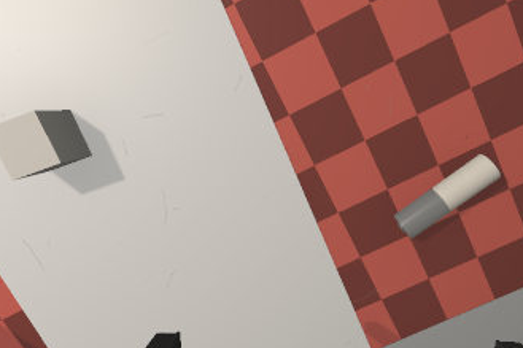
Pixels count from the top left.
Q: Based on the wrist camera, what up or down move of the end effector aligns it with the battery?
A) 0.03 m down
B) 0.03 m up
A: B
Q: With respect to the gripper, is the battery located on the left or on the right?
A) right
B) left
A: A
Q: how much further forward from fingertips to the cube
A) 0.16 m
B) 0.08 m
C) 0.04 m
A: B
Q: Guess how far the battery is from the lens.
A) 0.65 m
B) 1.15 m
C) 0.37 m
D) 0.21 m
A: D
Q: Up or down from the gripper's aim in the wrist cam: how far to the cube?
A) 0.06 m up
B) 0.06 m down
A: A
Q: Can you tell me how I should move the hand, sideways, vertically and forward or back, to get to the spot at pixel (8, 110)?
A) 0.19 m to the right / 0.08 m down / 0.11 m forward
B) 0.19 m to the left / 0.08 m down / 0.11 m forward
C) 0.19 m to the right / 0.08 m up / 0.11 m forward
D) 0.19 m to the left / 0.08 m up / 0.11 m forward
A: D
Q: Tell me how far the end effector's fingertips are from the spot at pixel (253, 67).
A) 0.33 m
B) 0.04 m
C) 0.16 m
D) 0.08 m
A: C
